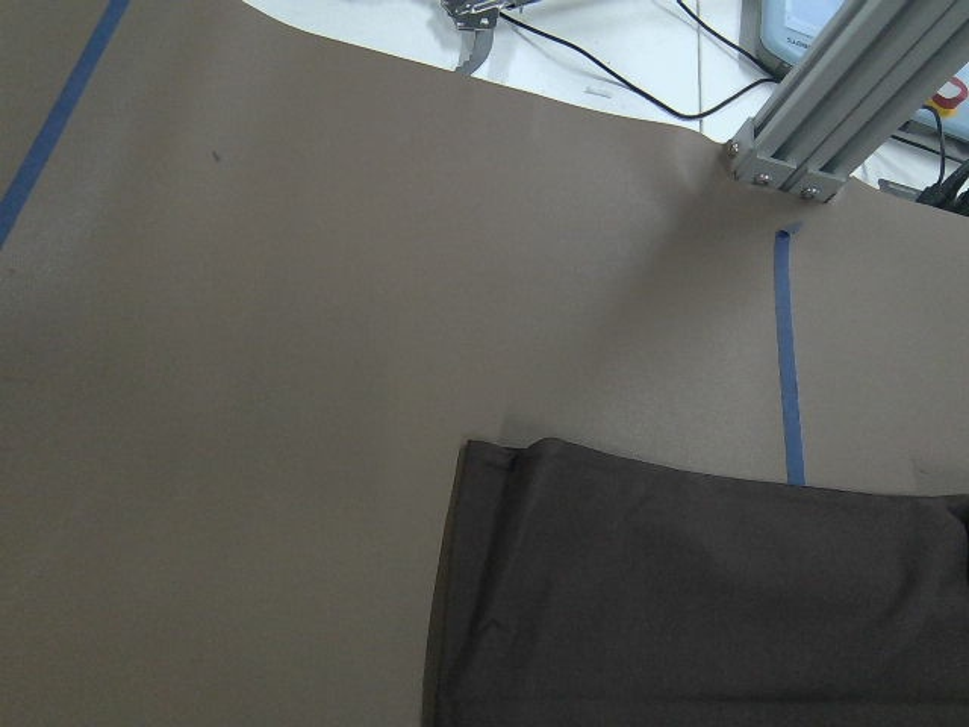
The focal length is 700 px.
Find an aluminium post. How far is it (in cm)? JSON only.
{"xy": [848, 91], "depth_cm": 36.6}
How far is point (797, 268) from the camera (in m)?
0.419
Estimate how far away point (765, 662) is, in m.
0.315
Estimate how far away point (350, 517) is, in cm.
30.1
